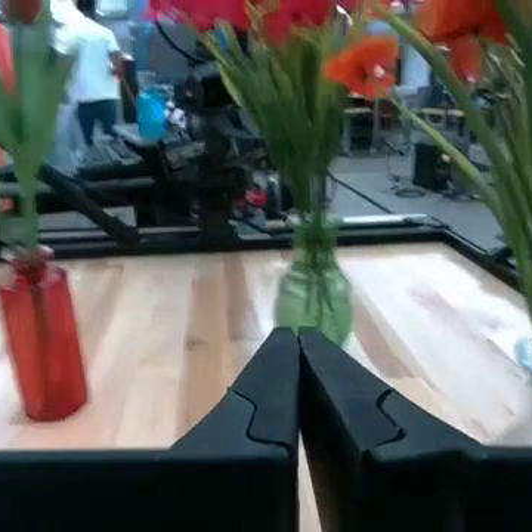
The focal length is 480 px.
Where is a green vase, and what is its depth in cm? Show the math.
Pixel: (314, 293)
Opposite edges: (288, 268), (351, 287)
Span in the image = √((351 - 288)² + (287 - 268)²) = 66 px
Physical span ≈ 6.0 cm
Depth = focal length × physical span / span in the image = 480 × 6.0 / 66 = 43.6 cm
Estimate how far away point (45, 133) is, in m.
0.299
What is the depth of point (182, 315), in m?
0.549
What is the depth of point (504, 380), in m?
0.411
